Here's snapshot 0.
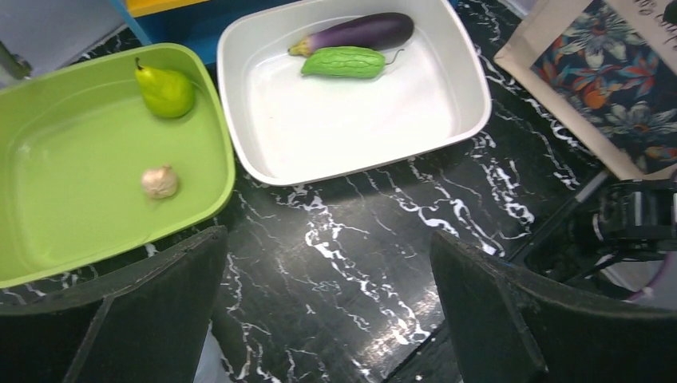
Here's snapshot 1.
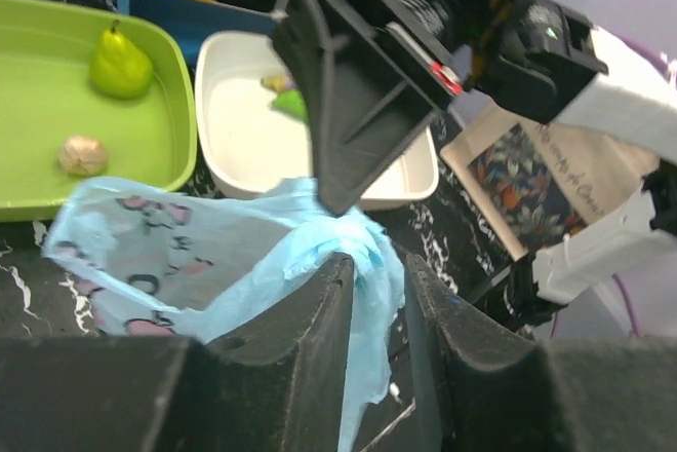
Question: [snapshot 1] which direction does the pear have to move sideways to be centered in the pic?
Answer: right

